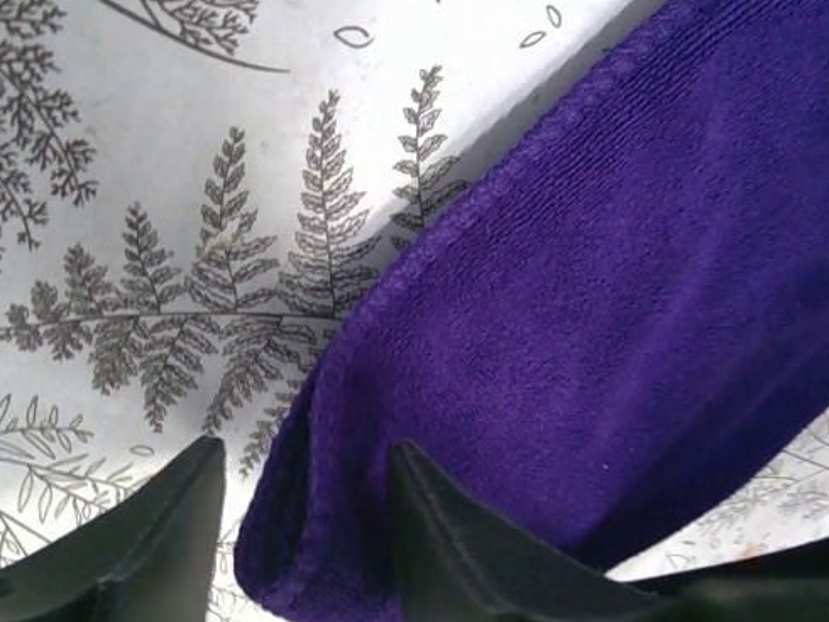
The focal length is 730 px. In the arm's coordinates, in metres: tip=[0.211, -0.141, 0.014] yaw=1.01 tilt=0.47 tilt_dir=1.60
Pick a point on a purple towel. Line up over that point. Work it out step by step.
Purple towel: pixel (763, 188)
Where the gripper would land: (303, 455)
Offset right in the picture ≈ 0.113 m
Offset up in the picture ≈ 0.039 m
Picture right, in the arm's axes = (cos(yaw), sin(yaw)) = (cos(1.01), sin(1.01)) = (0.532, 0.847)
Picture up, in the arm's axes = (-sin(yaw), cos(yaw)) = (-0.847, 0.532)
Move = offset right × picture right + offset up × picture up = 0.113 × (0.532, 0.847) + 0.039 × (-0.847, 0.532) = (0.027, 0.116) m
Goal = tip + move = (0.211, -0.141) + (0.027, 0.116) = (0.238, -0.025) m
Distance to move = √(0.027² + 0.116²) = 0.119 m
Already lined up (within 0.02 m)? 0.119 ≥ 0.02, so no
